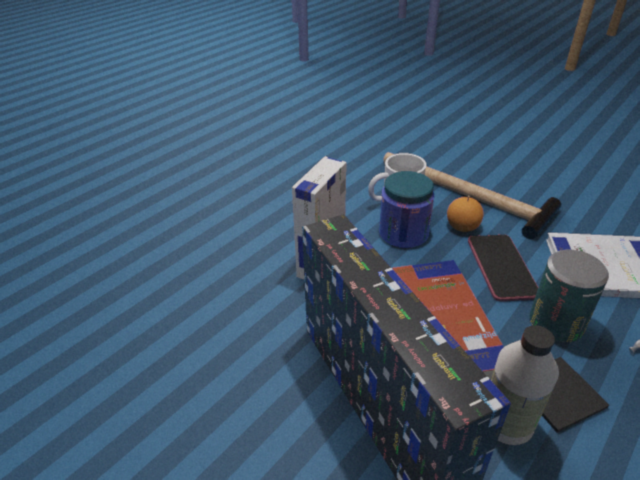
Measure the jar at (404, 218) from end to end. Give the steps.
Real span ≈ 12.6 cm
Opposite edges: (401, 247), (411, 171)
Apparent span = √((411 - 401)² + (247 - 171)²) = 77 px
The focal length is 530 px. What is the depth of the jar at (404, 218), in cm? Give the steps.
Depth = focal length × real span / apparent span = 530 × 12.6 / 77 = 86.7 cm
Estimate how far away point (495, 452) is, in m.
0.60
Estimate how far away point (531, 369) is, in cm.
53.6
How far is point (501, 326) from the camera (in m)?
0.74
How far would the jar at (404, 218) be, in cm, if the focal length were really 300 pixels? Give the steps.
Depth = focal length × real span / apparent span = 300 × 12.6 / 77 = 49.1 cm
